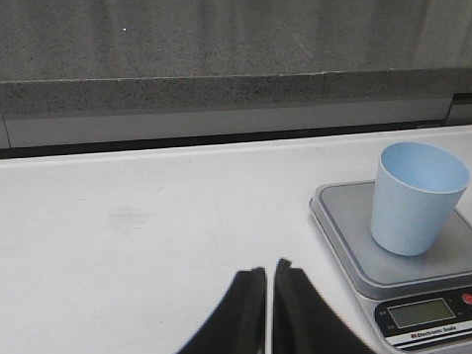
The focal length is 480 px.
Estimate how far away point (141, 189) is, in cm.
54.4
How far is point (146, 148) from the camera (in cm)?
62.0
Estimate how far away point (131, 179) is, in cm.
55.7
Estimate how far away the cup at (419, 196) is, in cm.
42.9
